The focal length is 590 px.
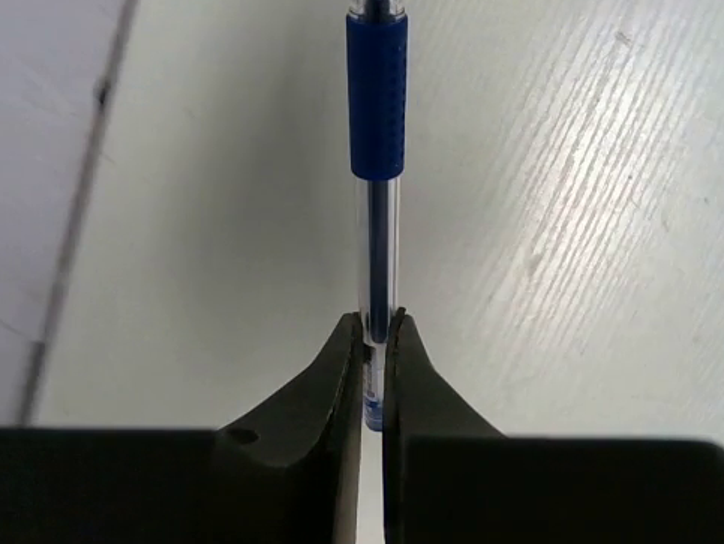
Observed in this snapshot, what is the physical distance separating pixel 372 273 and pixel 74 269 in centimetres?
22.6

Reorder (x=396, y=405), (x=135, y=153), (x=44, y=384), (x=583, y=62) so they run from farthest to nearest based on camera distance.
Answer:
(x=44, y=384) → (x=135, y=153) → (x=583, y=62) → (x=396, y=405)

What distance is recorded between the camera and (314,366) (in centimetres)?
10.6

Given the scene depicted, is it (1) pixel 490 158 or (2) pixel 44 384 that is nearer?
(1) pixel 490 158

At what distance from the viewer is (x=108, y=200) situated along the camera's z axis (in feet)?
0.95

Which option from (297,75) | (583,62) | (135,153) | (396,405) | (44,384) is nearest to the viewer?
(396,405)

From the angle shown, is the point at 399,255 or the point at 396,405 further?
the point at 399,255

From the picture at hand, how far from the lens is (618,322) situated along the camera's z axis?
0.26m

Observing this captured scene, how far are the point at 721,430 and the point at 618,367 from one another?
60 mm

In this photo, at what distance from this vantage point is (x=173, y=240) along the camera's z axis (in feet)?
0.95

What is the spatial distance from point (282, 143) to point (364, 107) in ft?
0.57

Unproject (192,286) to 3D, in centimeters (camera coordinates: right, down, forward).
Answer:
(-8.2, 0.7, 29.3)

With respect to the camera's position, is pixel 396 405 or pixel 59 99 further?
pixel 59 99

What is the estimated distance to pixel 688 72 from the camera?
0.23 m

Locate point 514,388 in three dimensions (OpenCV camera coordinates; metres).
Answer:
(0.074, 0.057, 0.280)

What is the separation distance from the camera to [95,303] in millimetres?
304

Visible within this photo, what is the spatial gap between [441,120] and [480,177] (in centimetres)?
3.0

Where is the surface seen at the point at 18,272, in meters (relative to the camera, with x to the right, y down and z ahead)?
(-0.172, 0.000, 0.305)

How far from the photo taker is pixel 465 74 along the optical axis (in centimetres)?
24.8

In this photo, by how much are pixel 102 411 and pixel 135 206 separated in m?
0.11

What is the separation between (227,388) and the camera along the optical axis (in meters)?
0.30

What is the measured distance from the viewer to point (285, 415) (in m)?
0.09

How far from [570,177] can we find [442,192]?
56 millimetres
